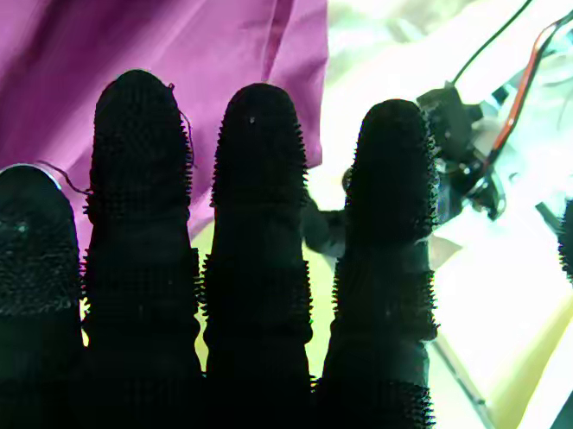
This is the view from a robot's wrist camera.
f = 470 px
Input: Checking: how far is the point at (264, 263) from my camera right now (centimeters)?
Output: 9.8 cm
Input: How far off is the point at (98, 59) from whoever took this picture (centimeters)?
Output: 19.9 cm
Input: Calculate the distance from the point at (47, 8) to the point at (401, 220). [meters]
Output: 0.154 m
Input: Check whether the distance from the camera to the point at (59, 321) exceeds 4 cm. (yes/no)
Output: yes
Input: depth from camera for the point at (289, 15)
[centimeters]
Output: 27.1 cm
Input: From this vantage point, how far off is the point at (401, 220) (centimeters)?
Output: 10.2 cm
